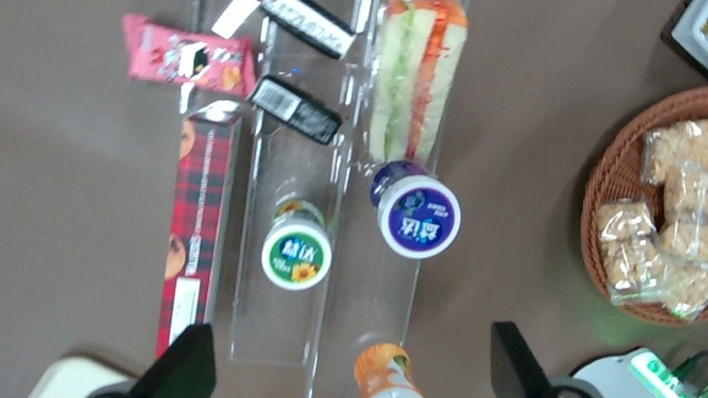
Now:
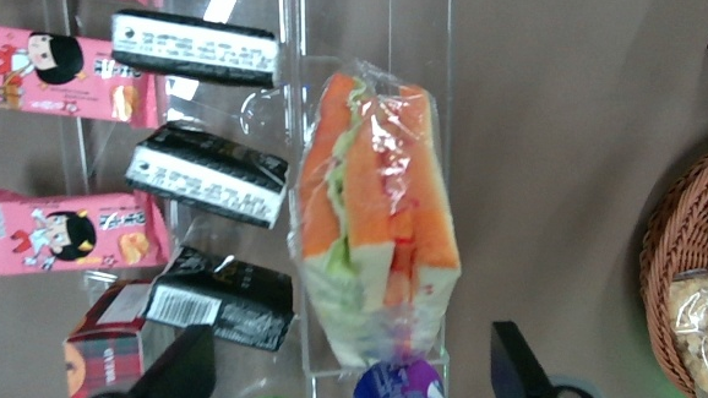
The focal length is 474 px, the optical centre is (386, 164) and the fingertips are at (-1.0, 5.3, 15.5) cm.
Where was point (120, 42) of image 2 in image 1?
out of view
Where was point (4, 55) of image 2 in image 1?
out of view
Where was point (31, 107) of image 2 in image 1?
out of view
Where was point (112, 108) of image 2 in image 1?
out of view
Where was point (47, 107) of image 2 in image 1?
out of view
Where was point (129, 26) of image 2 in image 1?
out of view
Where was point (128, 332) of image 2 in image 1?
[225, 123]
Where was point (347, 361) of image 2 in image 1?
[374, 153]
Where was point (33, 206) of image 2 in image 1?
[172, 32]
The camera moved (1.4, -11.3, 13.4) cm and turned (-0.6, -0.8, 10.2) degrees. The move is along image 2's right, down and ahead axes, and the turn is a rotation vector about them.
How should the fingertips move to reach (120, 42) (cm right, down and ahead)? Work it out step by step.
Same point in image 1: out of view, so can't triangulate
Depth by eye ≈ 21.2 cm
Right of the camera ≈ -12.0 cm
Down from the camera ≈ -5.6 cm
From the fingertips = (right, down, depth) - fingertips = (-12.0, -5.6, 21.2) - (-1.0, 5.3, 15.5) = (-11.0, -10.9, 5.7) cm
Between the fingers? no
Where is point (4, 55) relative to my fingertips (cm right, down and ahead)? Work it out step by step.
Same point in image 1: out of view, so can't triangulate
Depth by eye ≈ 27.1 cm
Right of the camera ≈ -22.2 cm
Down from the camera ≈ -6.3 cm
From the fingertips = (right, down, depth) - fingertips = (-22.2, -6.3, 27.1) - (-1.0, 5.3, 15.5) = (-21.2, -11.6, 11.6) cm
Between the fingers? no
